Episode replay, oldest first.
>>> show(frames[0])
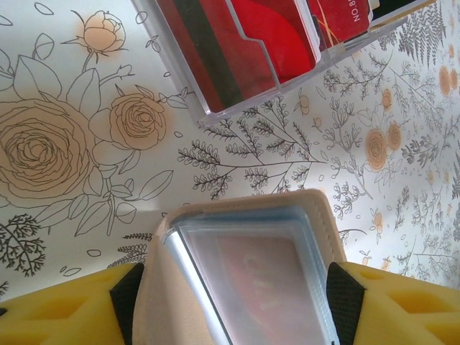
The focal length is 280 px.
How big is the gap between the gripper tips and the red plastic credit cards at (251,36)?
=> I estimate 9.7cm.
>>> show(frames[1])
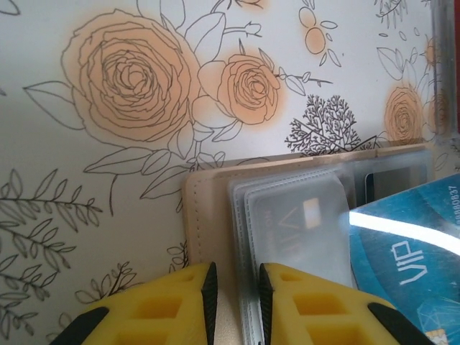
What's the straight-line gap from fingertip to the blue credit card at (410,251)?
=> About 7.7cm from the blue credit card at (410,251).
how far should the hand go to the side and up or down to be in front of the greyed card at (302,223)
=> Needs 2.5cm to the right and 0.9cm up to point at the greyed card at (302,223).
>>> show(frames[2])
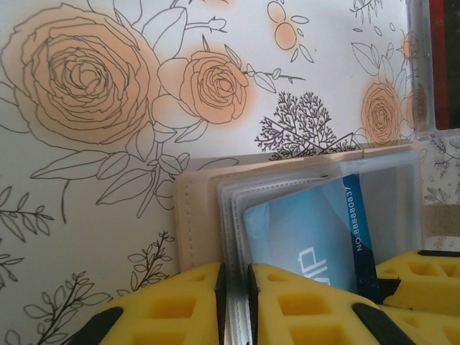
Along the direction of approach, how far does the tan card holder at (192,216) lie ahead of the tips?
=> The tan card holder at (192,216): 0.8cm.
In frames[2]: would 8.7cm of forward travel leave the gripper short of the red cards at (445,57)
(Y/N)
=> Y.
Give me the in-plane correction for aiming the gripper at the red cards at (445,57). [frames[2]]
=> The move is 12.5cm to the right and 6.2cm up.
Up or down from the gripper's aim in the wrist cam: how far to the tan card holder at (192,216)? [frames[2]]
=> Roughly 1.8cm up.
